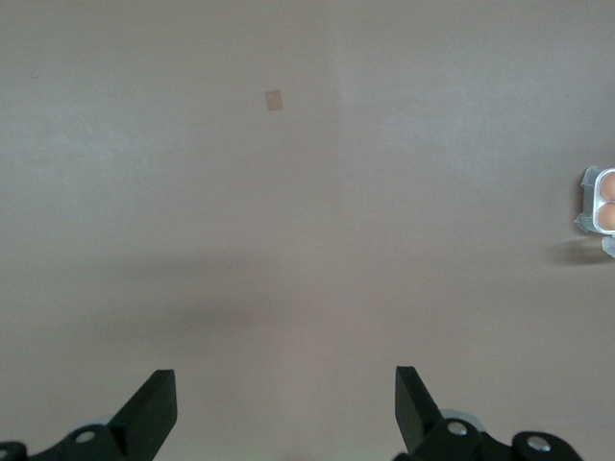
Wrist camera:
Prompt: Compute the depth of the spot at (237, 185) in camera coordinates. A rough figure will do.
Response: 59 cm or so.

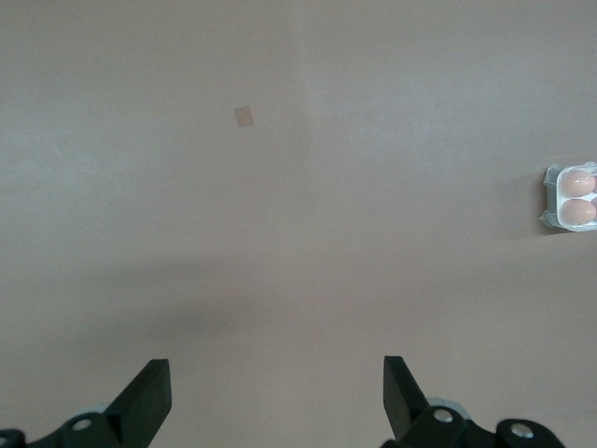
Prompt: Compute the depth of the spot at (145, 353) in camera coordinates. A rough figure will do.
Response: 60 cm or so.

